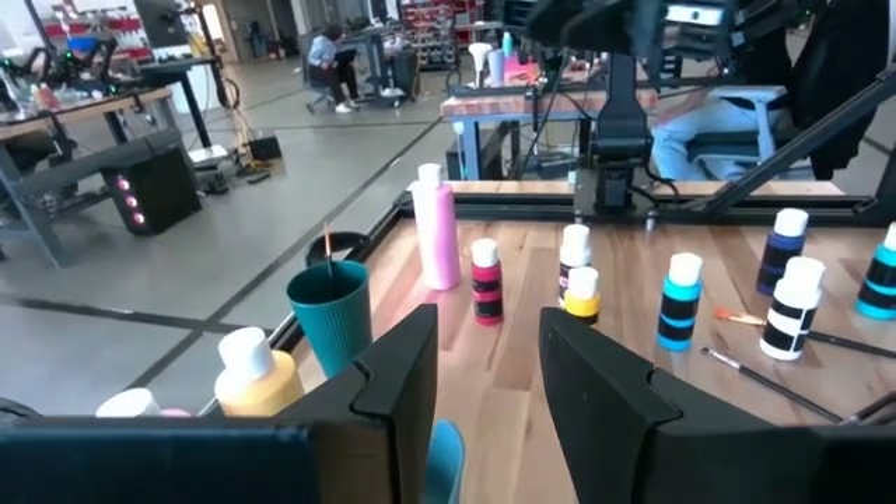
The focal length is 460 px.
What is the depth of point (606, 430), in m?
0.071
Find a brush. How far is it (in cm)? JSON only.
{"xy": [766, 382], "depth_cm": 41.2}
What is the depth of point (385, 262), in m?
0.691
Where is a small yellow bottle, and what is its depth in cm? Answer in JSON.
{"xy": [256, 384], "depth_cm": 27.4}
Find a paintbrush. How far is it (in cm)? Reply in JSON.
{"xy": [723, 314], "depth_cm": 50.5}
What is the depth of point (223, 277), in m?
2.570
